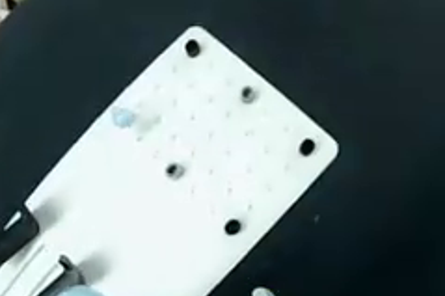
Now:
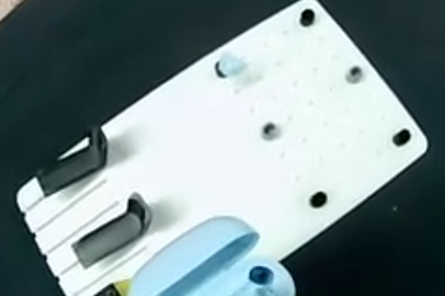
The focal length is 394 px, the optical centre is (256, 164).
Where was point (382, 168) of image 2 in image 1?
[293, 182]
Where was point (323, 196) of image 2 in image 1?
[236, 223]
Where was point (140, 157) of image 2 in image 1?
[68, 218]
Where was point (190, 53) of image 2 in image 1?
[92, 109]
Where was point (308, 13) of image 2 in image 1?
[192, 44]
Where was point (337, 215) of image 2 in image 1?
[256, 237]
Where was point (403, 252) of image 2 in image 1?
[332, 260]
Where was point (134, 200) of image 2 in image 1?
[64, 261]
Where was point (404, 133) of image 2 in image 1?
[308, 142]
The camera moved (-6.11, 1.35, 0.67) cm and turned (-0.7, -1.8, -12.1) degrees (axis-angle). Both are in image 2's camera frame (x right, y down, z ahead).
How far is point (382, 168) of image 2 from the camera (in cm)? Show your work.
Same point in image 1: (293, 182)
Lens distortion: too large to triangulate
Estimated depth: about 28.4 cm
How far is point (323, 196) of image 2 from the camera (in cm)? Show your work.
Same point in image 1: (236, 223)
Lens distortion: small
With the camera's turn undone = (236, 223) rotated by (0.7, 1.8, 12.1) degrees = (237, 214)
Shift in x = 237 - 323 = -86 px
Pixels from centre = 237 - 256 = -19 px
Depth = (focal length * move right - pixels from centre * move ahead) / shift = (394 * (-6.11) - (-19) * 0.67) / (-86) = (-2407.34 - (-12.73)) / (-86) = -2394.61 / (-86) = 27.8 cm
